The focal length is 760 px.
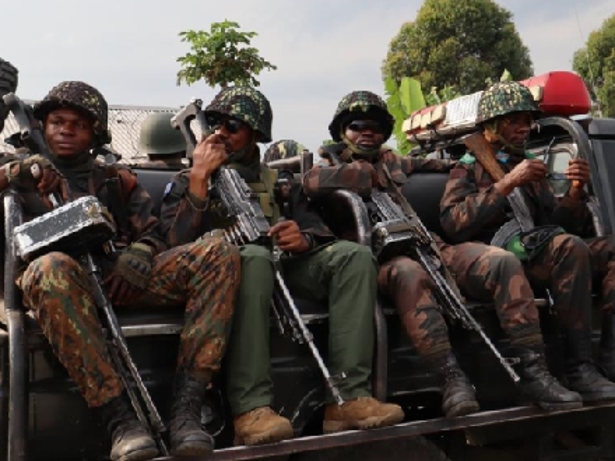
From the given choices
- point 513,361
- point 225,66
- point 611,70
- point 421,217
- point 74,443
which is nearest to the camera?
point 74,443

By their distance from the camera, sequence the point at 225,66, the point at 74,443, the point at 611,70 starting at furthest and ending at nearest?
the point at 611,70 → the point at 225,66 → the point at 74,443

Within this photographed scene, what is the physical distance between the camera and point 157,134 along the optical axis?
16.8 feet

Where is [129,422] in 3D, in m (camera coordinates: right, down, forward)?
(-0.60, 0.65, 2.57)

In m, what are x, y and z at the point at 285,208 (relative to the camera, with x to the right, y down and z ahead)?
(-0.11, -0.11, 3.73)

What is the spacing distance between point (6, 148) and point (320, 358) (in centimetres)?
908

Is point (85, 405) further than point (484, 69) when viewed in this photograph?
No

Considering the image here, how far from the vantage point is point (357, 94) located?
3.94 metres

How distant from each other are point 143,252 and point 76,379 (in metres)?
0.59

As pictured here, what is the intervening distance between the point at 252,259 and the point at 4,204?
36.3 inches

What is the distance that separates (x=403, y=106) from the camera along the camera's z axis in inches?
419

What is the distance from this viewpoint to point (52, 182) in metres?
2.91

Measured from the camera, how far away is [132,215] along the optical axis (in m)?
3.34

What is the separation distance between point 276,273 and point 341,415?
61 cm

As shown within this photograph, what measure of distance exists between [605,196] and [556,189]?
1.36 feet

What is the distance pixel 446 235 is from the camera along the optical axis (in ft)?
13.0

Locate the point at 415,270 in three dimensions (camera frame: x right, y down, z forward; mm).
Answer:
(458, 168, 3186)

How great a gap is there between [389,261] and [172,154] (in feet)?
7.56

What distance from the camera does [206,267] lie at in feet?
9.47

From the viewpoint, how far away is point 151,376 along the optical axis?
2830 millimetres

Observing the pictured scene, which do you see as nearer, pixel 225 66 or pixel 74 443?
pixel 74 443

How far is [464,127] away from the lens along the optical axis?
4.45 m

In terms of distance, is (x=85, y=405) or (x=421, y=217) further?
(x=421, y=217)
